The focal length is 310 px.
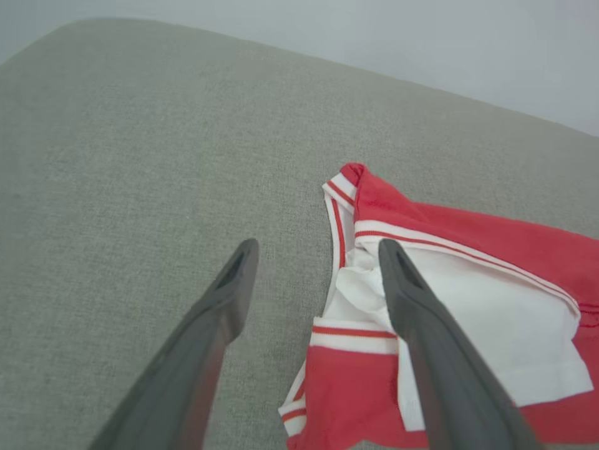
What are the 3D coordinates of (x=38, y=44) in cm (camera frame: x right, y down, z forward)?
(-27.5, -18.9, 31.0)

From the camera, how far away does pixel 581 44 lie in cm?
48.4

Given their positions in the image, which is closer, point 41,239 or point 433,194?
point 41,239

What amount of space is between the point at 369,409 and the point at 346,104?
26.8cm

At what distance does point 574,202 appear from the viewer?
284 millimetres

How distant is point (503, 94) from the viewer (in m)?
0.570

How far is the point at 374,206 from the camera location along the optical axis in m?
0.200

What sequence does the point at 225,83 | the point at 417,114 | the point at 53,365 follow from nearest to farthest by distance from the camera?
the point at 53,365
the point at 225,83
the point at 417,114

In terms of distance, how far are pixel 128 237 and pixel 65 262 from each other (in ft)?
0.113

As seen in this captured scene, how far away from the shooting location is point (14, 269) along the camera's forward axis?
0.552 feet

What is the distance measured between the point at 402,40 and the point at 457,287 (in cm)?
49.9

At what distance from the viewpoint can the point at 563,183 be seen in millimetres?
301

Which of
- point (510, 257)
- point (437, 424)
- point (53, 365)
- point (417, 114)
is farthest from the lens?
point (417, 114)

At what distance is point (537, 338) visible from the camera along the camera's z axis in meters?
0.162

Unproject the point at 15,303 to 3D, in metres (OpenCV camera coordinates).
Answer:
(-0.148, 0.041, 0.160)

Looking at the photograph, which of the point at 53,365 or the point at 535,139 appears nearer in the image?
the point at 53,365

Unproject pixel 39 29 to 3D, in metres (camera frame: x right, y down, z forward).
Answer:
(-0.471, -0.353, 0.531)

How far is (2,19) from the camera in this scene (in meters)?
0.519

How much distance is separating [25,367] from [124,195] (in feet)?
0.342

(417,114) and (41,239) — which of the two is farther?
(417,114)

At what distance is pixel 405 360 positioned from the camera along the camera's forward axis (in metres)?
0.159

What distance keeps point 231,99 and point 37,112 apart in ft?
0.497

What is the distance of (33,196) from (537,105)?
2.612 ft
